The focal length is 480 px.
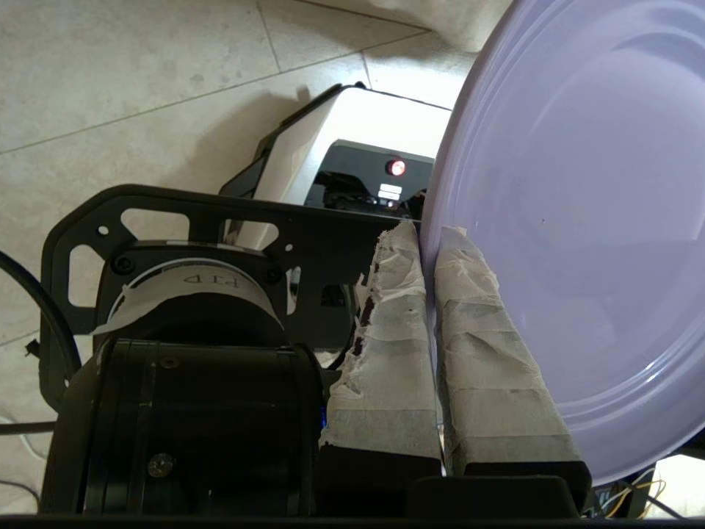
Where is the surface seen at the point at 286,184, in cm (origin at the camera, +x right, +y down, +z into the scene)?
(-11.1, -13.6, 82.1)

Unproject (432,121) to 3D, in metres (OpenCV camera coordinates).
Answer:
(0.145, -0.256, 0.853)

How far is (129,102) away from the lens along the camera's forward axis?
0.933m

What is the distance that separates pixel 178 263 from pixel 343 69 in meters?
0.873

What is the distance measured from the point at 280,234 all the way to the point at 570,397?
181 mm

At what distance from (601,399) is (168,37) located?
97.4 cm

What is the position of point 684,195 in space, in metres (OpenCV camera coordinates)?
(0.137, -0.028, 0.188)

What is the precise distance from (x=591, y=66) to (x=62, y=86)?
3.235ft

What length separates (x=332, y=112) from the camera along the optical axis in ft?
2.634

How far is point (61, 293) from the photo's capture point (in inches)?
10.44

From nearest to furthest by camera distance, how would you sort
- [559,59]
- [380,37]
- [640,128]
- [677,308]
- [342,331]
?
[559,59] → [640,128] → [677,308] → [342,331] → [380,37]

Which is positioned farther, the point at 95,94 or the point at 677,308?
the point at 95,94

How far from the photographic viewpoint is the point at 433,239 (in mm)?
132

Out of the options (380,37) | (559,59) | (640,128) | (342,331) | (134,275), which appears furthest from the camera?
(380,37)

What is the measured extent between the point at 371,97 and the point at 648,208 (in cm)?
68.2

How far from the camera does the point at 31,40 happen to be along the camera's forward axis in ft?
2.836

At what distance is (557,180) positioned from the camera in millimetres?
168

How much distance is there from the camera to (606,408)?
0.669ft

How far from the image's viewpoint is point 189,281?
0.222 metres

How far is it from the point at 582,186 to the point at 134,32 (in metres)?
0.958

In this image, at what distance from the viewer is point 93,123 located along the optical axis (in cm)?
92.6

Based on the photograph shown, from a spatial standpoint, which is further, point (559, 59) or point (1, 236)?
point (1, 236)

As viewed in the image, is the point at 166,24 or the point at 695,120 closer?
the point at 695,120
